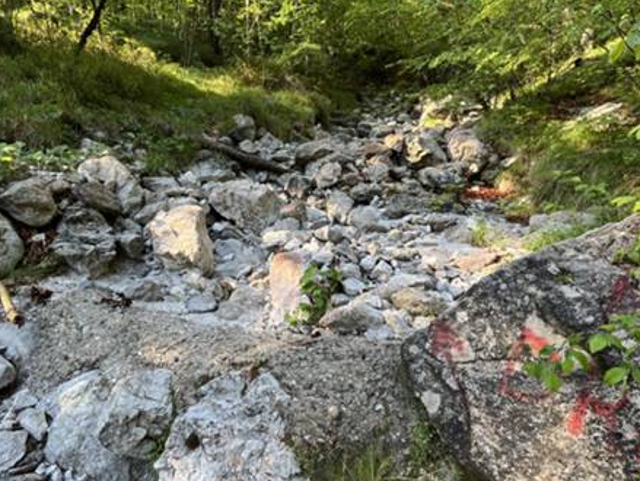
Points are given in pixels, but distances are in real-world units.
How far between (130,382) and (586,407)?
6.53 ft

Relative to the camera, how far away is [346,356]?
6.86 ft

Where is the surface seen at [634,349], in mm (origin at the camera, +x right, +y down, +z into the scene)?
(908, 314, 1172)

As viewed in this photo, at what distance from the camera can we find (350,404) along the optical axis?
1.81m

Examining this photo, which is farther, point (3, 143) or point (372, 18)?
point (372, 18)

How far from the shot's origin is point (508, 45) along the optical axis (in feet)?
18.4

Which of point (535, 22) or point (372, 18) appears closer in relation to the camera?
point (535, 22)

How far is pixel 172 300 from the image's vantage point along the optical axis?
3211 millimetres

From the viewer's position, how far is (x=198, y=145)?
6031 millimetres

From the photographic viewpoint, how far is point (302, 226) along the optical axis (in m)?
4.85

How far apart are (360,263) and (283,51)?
8251mm

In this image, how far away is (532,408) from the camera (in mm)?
1483

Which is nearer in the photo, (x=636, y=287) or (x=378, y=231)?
(x=636, y=287)

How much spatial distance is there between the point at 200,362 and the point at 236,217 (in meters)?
2.67

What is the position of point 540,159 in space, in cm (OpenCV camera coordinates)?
(310, -114, 572)

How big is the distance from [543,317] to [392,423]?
77 centimetres

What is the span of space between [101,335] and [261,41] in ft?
31.8

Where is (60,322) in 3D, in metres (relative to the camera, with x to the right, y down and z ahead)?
(-1.69, 0.54, 2.58)

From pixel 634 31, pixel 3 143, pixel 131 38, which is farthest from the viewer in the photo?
pixel 131 38

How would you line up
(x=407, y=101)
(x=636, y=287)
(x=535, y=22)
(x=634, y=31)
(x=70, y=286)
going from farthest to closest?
(x=407, y=101)
(x=535, y=22)
(x=70, y=286)
(x=636, y=287)
(x=634, y=31)

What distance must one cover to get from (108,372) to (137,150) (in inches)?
157

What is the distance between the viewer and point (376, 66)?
13.9m

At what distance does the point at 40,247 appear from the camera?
328 cm
